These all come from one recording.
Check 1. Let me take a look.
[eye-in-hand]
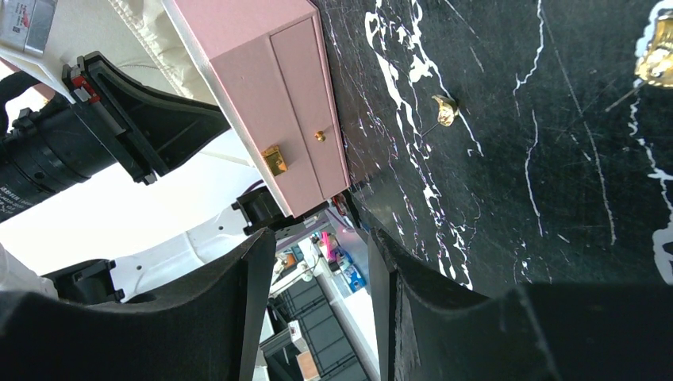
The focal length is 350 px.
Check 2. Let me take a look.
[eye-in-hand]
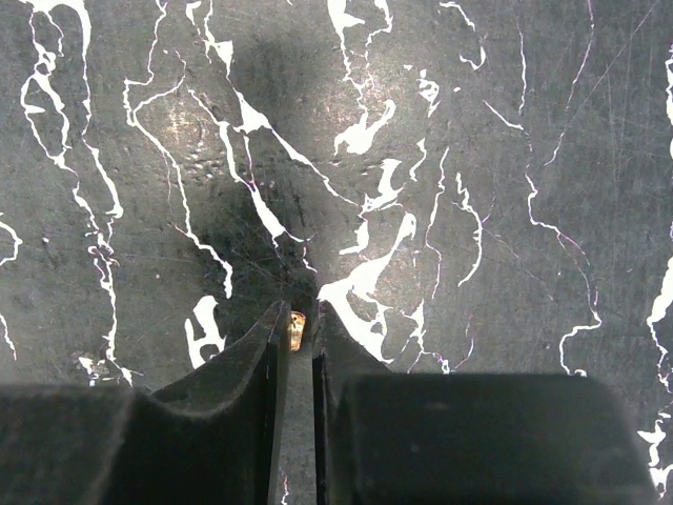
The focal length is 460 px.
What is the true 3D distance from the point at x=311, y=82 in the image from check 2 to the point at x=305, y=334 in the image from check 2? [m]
0.086 m

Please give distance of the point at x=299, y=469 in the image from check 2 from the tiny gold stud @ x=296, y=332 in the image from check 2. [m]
0.062 m

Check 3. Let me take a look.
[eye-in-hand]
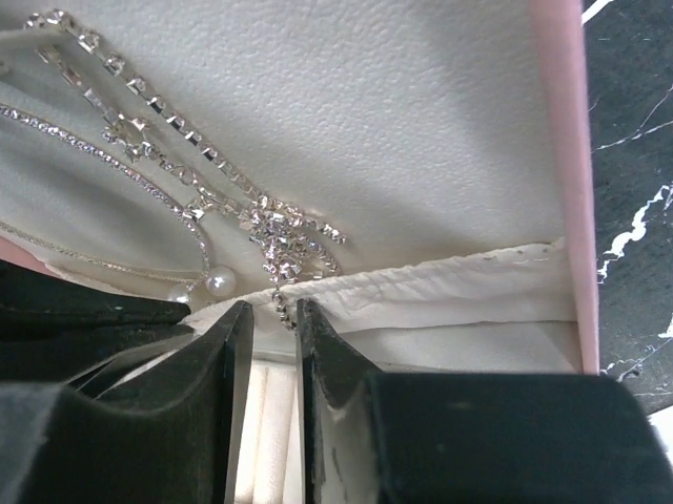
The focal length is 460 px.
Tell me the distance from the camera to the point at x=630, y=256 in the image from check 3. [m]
0.213 m

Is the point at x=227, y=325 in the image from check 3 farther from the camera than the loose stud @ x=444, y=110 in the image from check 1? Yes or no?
No

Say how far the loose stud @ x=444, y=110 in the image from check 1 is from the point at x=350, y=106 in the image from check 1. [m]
0.129 m

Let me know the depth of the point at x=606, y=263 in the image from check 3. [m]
0.217 m

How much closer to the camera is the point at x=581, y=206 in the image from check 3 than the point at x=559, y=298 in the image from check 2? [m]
0.091 m

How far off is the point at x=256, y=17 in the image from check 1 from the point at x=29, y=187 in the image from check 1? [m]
0.216 m

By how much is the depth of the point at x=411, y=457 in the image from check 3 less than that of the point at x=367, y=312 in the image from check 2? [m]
0.135 m

